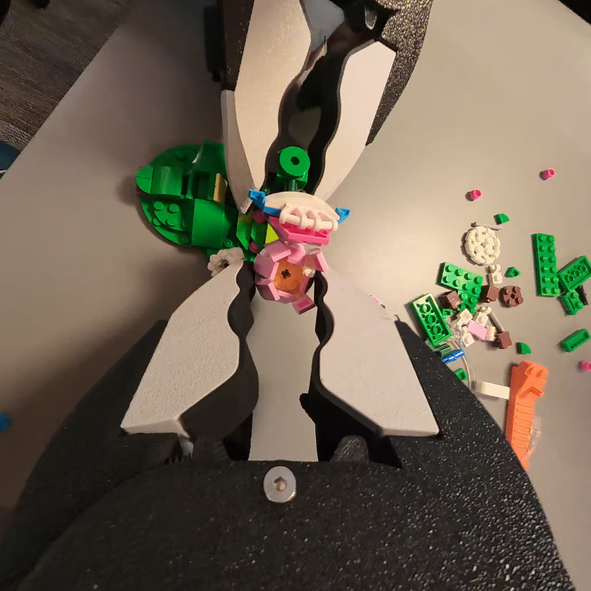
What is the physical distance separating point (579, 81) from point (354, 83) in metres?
0.273

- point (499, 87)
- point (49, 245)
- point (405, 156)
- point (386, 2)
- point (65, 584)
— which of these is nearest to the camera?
point (65, 584)

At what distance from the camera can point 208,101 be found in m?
0.174

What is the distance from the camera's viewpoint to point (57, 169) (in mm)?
149

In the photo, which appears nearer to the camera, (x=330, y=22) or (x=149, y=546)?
(x=149, y=546)

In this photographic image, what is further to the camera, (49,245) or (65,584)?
(49,245)

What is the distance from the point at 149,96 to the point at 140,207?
2.80 inches

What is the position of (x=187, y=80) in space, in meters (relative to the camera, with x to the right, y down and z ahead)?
(-0.069, -0.136, 0.172)

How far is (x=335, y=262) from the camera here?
0.606 feet

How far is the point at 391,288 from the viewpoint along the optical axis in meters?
0.192

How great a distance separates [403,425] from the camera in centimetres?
6.4

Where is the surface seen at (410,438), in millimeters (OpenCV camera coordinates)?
(25, 31, 62)

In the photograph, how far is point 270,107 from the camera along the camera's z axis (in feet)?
0.402

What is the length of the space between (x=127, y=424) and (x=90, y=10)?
1.336m

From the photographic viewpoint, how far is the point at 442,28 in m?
0.227

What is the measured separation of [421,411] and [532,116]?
0.298 meters

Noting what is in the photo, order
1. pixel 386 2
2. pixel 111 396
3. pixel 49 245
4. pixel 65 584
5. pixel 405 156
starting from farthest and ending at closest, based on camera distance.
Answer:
pixel 405 156 → pixel 49 245 → pixel 386 2 → pixel 111 396 → pixel 65 584

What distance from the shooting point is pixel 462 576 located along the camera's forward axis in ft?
0.137

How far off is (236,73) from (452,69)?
8.14 inches

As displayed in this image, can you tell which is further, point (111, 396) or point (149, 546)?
point (111, 396)

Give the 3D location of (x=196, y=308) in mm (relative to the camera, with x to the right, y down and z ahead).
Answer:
(-34, 4, 95)

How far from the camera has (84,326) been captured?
14.5cm

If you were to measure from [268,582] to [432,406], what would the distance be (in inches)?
1.92
